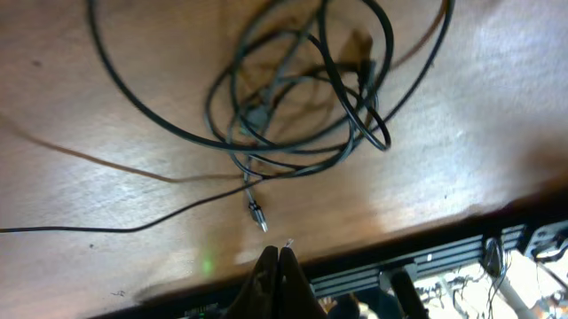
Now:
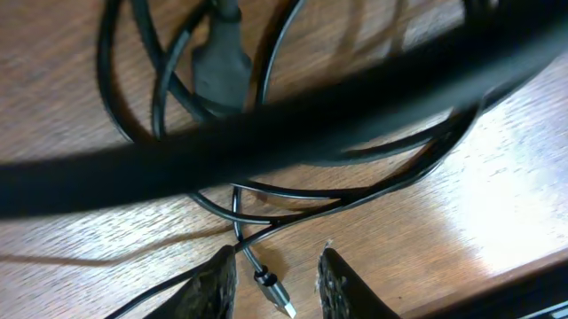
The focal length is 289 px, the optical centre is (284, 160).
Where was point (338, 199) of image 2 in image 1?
[295, 169]
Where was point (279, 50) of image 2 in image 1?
[279, 102]
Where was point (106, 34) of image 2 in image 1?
[212, 88]
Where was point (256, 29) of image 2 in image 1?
[271, 94]
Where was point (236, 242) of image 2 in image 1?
[243, 184]
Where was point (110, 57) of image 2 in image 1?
[211, 96]
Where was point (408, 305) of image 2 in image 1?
[333, 243]
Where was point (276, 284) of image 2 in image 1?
[259, 210]
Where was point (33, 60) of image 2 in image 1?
[181, 93]
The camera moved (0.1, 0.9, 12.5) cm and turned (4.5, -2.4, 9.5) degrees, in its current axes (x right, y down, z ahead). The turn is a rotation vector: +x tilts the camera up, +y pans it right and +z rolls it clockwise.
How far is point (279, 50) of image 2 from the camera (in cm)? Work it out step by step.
Match in image 1: (279, 102)
Lens distortion: small
Corrected for the turn = (279, 102) rotated by (-4.5, 2.4, -9.5) degrees = (284, 126)
Disparity in y = 126 - 50 = 76 px
Pixels from centre = 126 - 160 = -34 px
Depth = (focal length · move down - pixels from centre · move ahead) / disparity = (289 · 0.9 - (-34) · 12.5) / 76 = (260.1 - (-425)) / 76 = 685.1 / 76 = 9.0 cm
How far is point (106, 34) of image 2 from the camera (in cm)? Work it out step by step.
Match in image 1: (212, 88)
Lens distortion: small
Corrected for the turn = (212, 88) rotated by (-4.5, 2.4, -9.5) degrees = (217, 124)
Disparity in x = 217 - 106 = 111 px
Pixels from centre = 217 - 284 = -67 px
Depth = (focal length · move right - pixels from centre · move ahead) / disparity = (289 · 0.1 - (-67) · 12.5) / 111 = (28.9 - (-837.5)) / 111 = 866.4 / 111 = 7.8 cm
